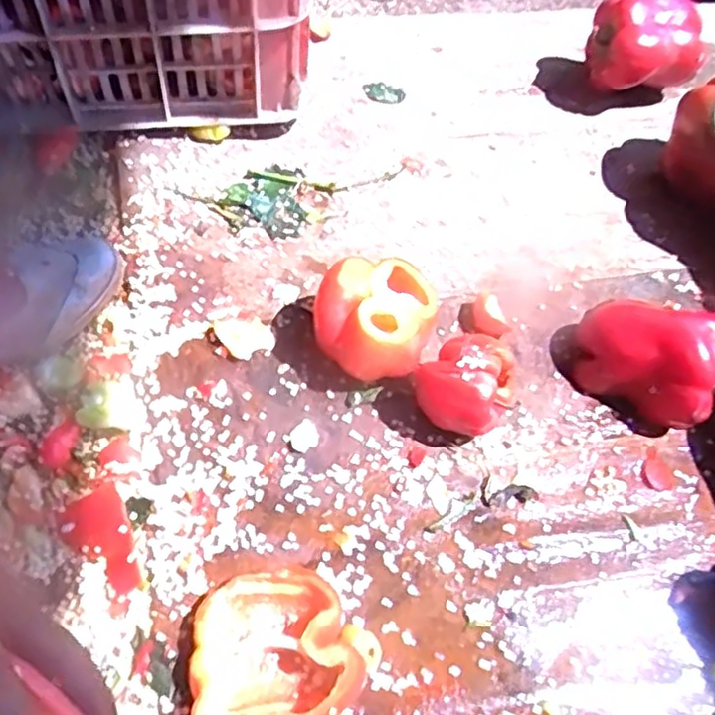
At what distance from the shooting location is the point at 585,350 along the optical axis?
1.809ft

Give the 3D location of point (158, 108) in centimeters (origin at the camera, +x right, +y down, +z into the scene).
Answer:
(-18.2, -22.8, 61.8)

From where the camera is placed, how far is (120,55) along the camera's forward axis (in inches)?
22.21

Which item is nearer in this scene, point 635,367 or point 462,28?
point 635,367

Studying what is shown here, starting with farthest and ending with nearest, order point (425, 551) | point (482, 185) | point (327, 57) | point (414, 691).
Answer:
point (327, 57)
point (482, 185)
point (425, 551)
point (414, 691)

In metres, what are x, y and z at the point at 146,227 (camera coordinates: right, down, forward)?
(-0.181, -0.112, 0.584)

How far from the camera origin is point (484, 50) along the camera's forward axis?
773 mm

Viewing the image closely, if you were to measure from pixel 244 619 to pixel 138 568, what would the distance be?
0.251ft

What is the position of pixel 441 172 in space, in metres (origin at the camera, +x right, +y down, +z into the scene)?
(0.081, -0.179, 0.670)

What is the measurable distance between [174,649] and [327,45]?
2.007 feet

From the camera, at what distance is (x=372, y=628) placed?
0.44 metres

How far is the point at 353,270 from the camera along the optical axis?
507 millimetres

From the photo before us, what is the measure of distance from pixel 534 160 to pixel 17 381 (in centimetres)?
51.4

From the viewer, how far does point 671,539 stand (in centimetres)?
50.2

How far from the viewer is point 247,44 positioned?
58.3cm

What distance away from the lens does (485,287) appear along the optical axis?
0.60 metres

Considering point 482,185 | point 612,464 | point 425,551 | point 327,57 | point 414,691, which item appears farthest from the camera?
point 327,57

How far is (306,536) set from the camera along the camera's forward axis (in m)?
0.47

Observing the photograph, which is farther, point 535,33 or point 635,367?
point 535,33

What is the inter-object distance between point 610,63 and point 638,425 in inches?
15.47

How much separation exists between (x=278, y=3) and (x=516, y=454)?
1.328 ft

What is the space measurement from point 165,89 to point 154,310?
0.21 meters

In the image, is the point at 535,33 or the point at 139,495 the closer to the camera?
the point at 139,495
